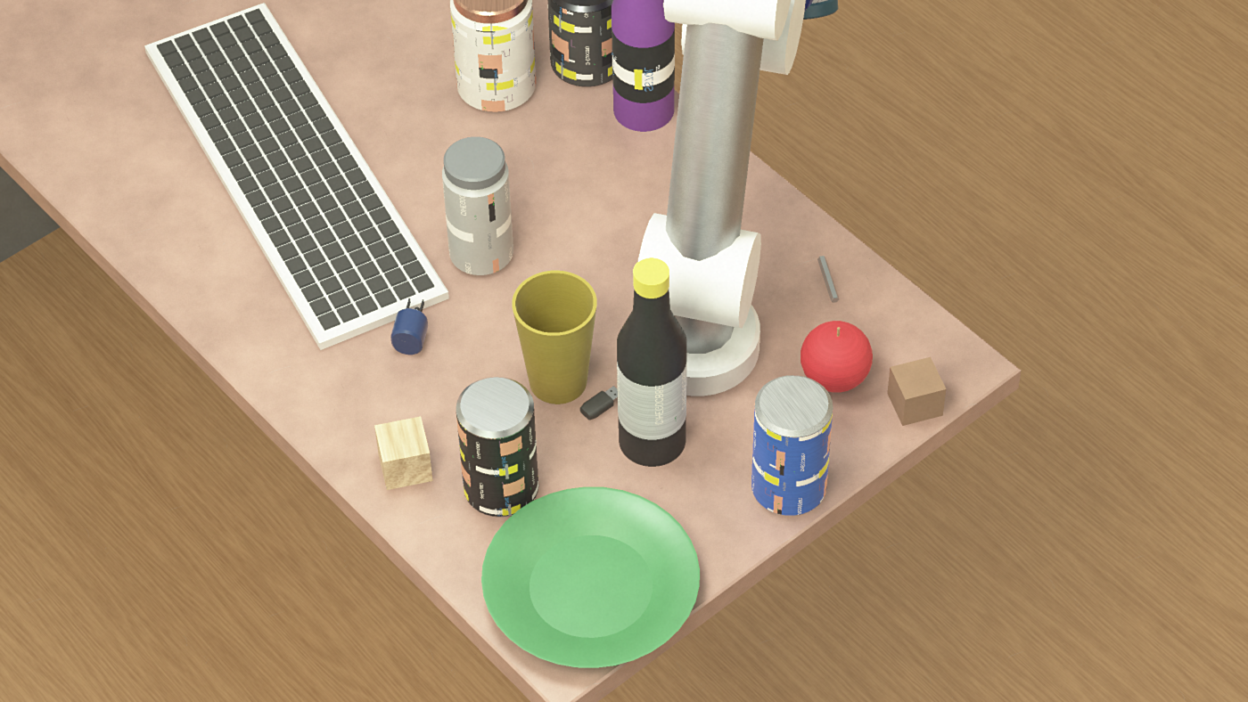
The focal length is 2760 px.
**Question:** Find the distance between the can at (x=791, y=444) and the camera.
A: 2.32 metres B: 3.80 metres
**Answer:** A

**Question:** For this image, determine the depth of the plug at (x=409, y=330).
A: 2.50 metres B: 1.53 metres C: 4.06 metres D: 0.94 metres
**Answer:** A

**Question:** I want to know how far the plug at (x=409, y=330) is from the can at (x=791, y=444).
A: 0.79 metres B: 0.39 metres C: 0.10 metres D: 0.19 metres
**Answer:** B

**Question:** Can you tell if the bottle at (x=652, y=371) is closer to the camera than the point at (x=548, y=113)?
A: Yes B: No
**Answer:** A

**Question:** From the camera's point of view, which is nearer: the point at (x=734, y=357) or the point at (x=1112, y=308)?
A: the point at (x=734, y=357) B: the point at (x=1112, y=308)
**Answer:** A

